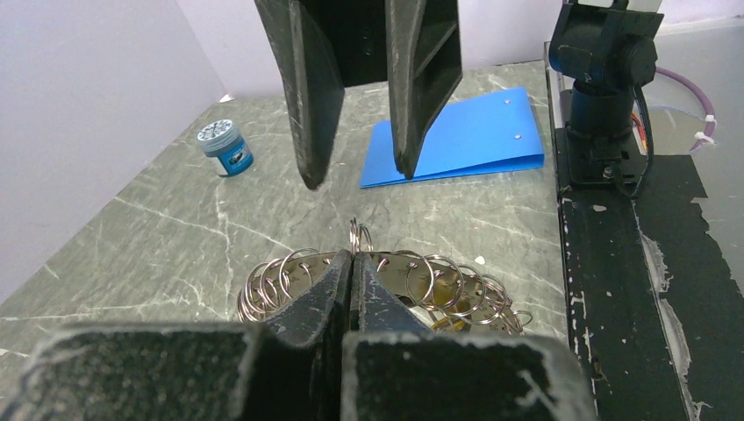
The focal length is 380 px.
Identify the direction, left or right, in which the small blue jar at [220, 140] must move to be horizontally centred in the picture. right
Is a finger opening of 10 cm too small for the small blue jar at [220, 140]? No.
